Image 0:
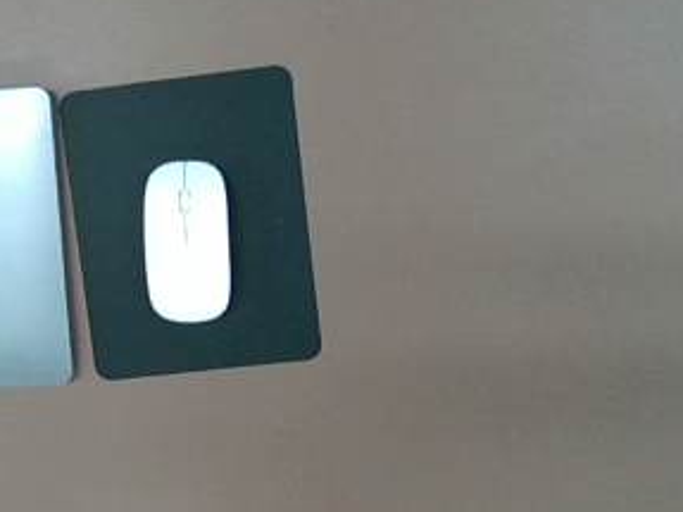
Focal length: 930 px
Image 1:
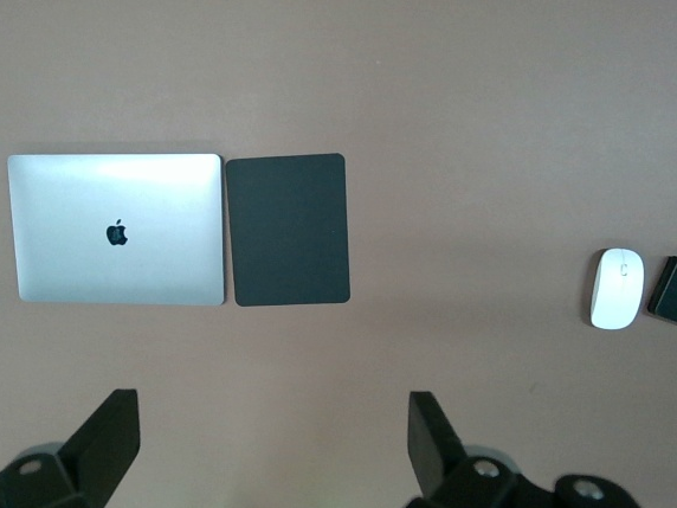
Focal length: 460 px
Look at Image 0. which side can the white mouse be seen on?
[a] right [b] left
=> b
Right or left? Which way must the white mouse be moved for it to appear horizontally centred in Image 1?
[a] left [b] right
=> a
